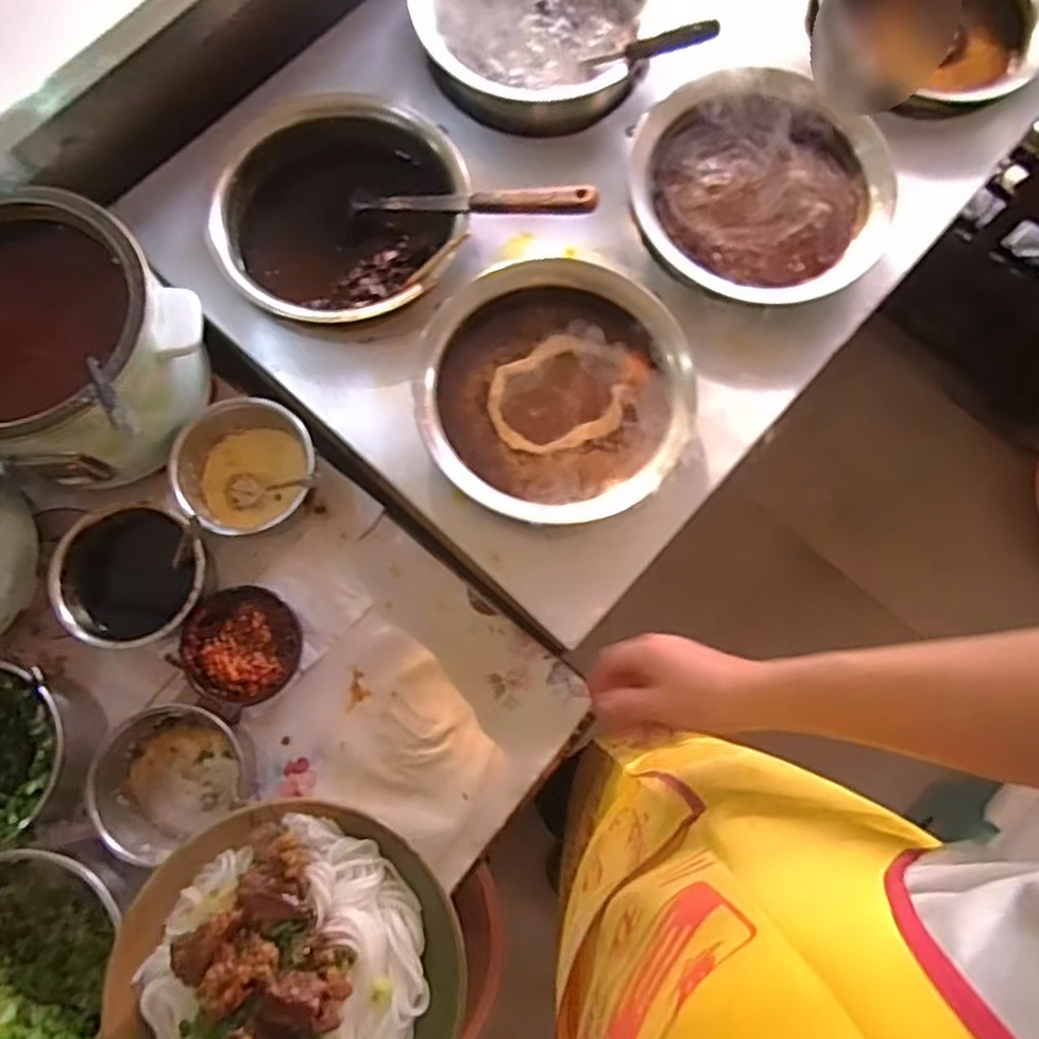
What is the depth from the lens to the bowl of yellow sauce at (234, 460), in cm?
74.5
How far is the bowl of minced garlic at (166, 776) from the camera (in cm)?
68.6
